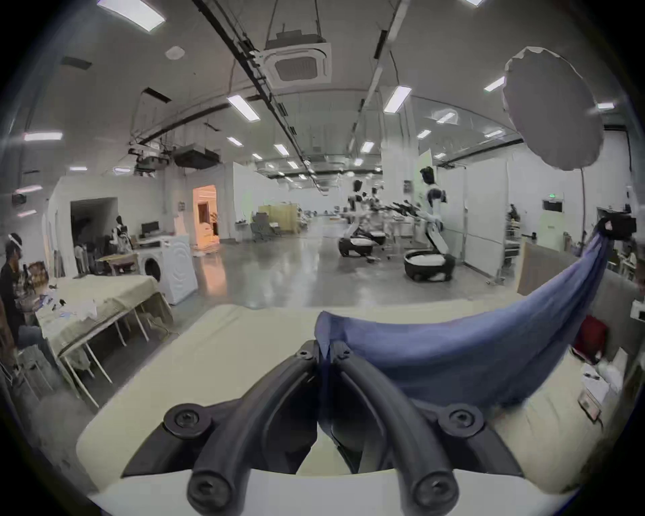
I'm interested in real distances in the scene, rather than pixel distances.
<question>Please compute the straight-line distance between the spot at pixel (x=471, y=229) and the spot at pixel (x=397, y=298).</question>
<answer>About 2.03 m</answer>
<question>Please compute the straight-line distance between the spot at pixel (x=461, y=193) and the spot at pixel (x=447, y=113).</question>
<answer>About 5.52 m</answer>
<question>Please compute the straight-line distance between the spot at pixel (x=232, y=242) and the spot at pixel (x=398, y=147).</question>
<answer>About 6.55 m</answer>
<question>I want to know how far the spot at pixel (x=232, y=242) is from the camera.</question>
<answer>About 6.53 m</answer>
<question>I'd like the distance from the camera to the spot at pixel (x=461, y=193).</question>
<answer>About 2.75 m</answer>
